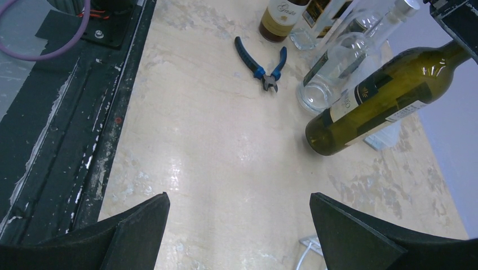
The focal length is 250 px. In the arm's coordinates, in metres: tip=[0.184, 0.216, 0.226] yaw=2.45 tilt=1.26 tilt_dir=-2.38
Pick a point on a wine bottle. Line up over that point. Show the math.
Wine bottle: at (410, 81)
Going straight down, the gripper lands at: (183, 239)
Offset right in the picture ≈ 0.219 m
Offset up in the picture ≈ 0.158 m
Picture right, in the arm's axes = (cos(yaw), sin(yaw)) = (cos(2.45), sin(2.45)) = (-0.770, 0.638)
Picture up, in the arm's axes = (-sin(yaw), cos(yaw)) = (-0.638, -0.770)
Move = offset right × picture right + offset up × picture up = 0.219 × (-0.770, 0.638) + 0.158 × (-0.638, -0.770) = (-0.269, 0.018) m
New position = tip + move = (0.184, 0.216) + (-0.269, 0.018) = (-0.085, 0.234) m
Distance to move = √((-0.269)² + 0.018²) = 0.270 m
Lined up before the move (within 0.02 m)? 0.270 ≥ 0.02, so no
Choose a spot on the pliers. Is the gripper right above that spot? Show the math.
Pliers: at (268, 80)
Going straight down, the gripper lands at: (183, 239)
Offset right in the picture ≈ 0.133 m
Offset up in the picture ≈ 0.301 m
Picture right, in the arm's axes = (cos(yaw), sin(yaw)) = (cos(2.45), sin(2.45)) = (-0.770, 0.638)
Picture up, in the arm's axes = (-sin(yaw), cos(yaw)) = (-0.638, -0.770)
Move = offset right × picture right + offset up × picture up = 0.133 × (-0.770, 0.638) + 0.301 × (-0.638, -0.770) = (-0.294, -0.147) m
New position = tip + move = (0.184, 0.216) + (-0.294, -0.147) = (-0.110, 0.069) m
Distance to move = √((-0.294)² + (-0.147)²) = 0.329 m
Lined up (within 0.02 m)? 0.329 ≥ 0.02, so no
